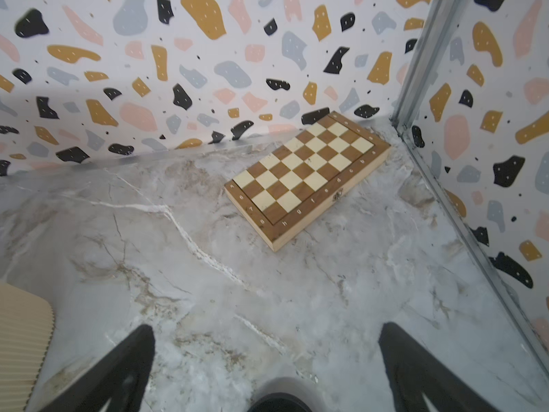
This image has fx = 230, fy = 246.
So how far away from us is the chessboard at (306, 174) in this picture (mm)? 342
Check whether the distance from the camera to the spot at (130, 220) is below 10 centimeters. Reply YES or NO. NO
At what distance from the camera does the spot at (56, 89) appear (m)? 0.364
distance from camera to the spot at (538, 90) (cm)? 26.3
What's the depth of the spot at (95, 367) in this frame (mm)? 69
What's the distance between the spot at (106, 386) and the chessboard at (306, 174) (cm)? 30.6
